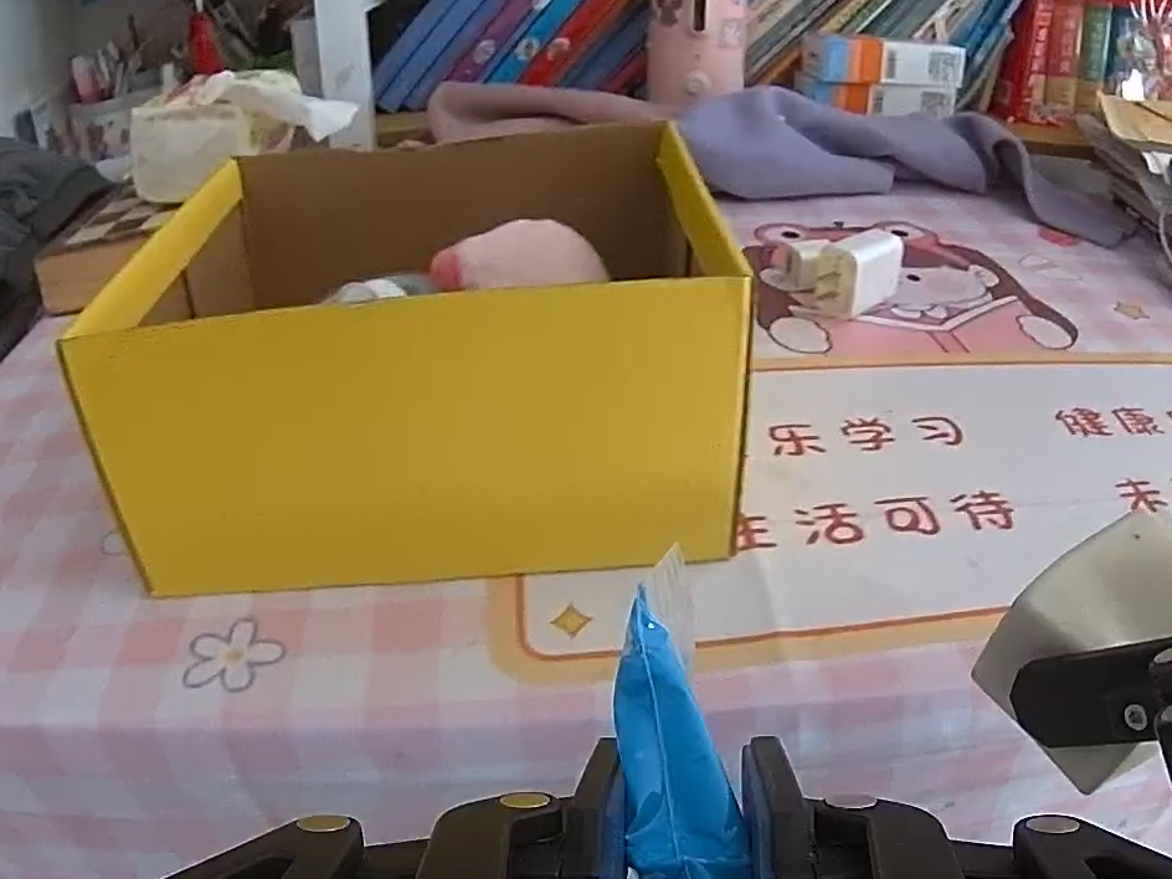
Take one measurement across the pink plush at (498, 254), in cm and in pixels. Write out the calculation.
Physical size ≈ 7.7 cm
Edge pixels: (432, 258), (595, 249)
Size in the image = √((595 - 432)² + (258 - 249)²) = 163 px
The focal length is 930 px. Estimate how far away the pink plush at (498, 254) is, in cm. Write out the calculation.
Distance from the camera = focal length · physical size / size in the image = 930 · 7.7 / 163 = 43.9 cm
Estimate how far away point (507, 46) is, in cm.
75.5
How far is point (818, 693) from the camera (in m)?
0.312
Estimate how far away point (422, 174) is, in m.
0.444
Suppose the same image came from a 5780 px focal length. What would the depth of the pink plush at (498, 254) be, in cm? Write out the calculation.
Distance from the camera = focal length · physical size / size in the image = 5780 · 7.7 / 163 = 273.0 cm
